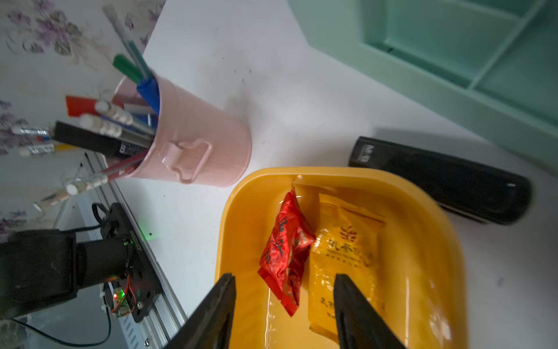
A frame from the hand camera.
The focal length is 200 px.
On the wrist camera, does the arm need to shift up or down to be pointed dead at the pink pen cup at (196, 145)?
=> up
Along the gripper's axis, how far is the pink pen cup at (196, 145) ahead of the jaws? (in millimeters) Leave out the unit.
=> 100
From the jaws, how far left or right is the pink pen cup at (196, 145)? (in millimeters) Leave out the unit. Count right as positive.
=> -73
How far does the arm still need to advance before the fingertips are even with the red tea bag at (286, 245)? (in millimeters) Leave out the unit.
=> 55
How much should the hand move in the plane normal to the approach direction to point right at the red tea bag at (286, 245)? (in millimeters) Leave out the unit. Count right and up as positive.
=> (6, -31)
